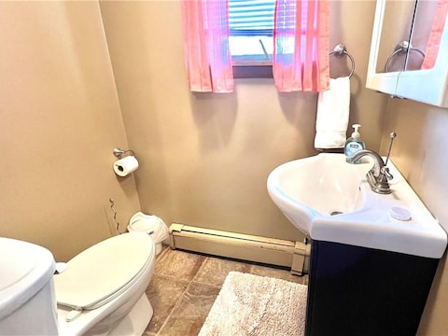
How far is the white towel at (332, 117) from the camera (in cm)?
120.0
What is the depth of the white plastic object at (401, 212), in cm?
72.5
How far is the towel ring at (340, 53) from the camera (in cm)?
118.0
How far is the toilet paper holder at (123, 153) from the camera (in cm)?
152.7
